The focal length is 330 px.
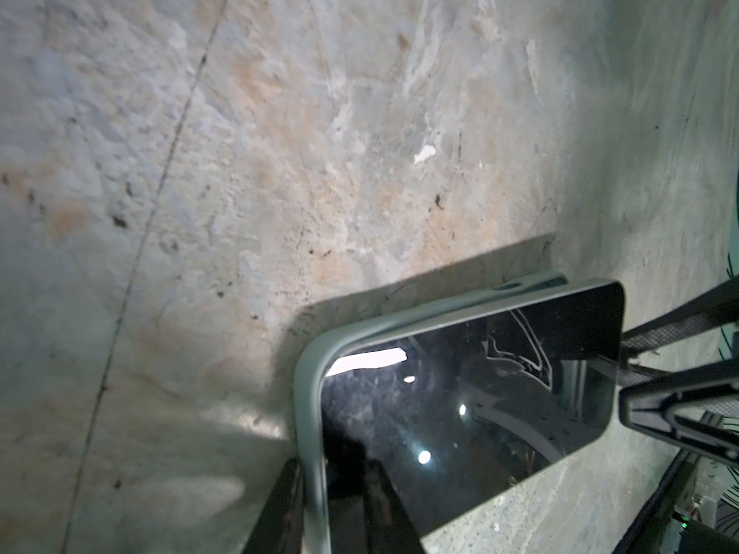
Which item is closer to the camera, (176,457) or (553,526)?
(176,457)

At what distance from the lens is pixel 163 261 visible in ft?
0.225

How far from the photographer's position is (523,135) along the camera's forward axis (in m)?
0.158

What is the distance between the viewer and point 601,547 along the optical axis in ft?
0.871

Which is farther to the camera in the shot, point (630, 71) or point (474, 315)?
point (630, 71)

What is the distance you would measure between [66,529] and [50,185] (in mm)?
66

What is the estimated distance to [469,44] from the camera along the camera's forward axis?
130 mm

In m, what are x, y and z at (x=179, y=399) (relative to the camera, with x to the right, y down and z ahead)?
(-0.045, 0.027, 0.072)

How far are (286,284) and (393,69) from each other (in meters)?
0.073

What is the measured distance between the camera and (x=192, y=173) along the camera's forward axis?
2.82 inches

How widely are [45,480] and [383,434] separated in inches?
3.07

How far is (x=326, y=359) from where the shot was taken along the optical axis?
0.084 metres

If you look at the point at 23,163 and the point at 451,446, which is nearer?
the point at 23,163

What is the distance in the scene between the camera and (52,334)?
0.187 feet

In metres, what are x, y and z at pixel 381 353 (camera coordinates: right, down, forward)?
(0.003, 0.020, 0.092)

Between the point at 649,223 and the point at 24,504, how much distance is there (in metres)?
0.358

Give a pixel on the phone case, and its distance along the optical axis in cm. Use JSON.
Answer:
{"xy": [307, 391], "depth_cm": 8.4}

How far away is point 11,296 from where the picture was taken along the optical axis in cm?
5.3
